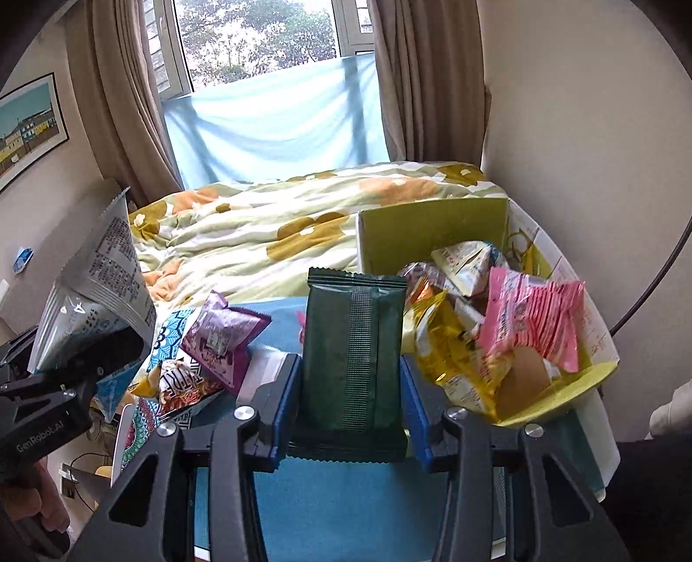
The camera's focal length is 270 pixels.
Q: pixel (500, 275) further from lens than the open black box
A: I can't spot any open black box.
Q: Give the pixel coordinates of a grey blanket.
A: I can't see the grey blanket here.
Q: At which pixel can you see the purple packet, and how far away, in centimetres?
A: (225, 337), 30.3cm
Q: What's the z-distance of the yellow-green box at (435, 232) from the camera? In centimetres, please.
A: Depth: 37.5cm.
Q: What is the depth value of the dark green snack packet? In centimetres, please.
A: I'd estimate 11.4cm.
